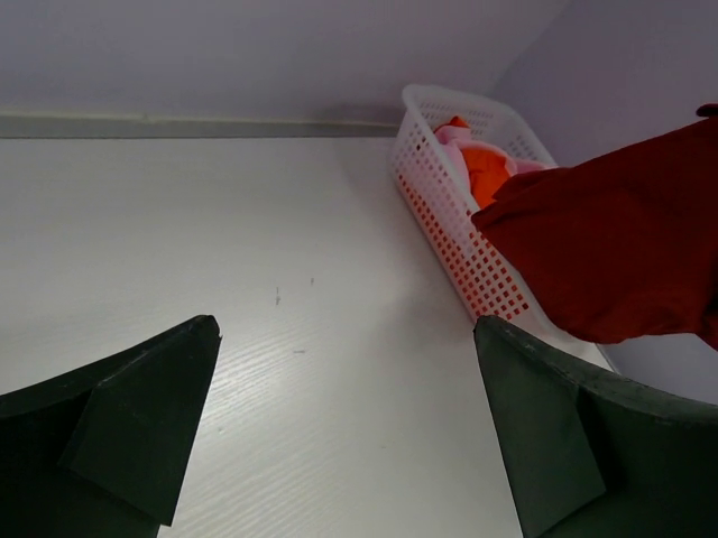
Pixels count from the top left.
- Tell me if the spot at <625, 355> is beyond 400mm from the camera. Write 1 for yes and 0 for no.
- 1
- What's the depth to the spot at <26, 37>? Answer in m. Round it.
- Approximately 0.33m.
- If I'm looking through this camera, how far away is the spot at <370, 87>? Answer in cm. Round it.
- I'd say 59cm.
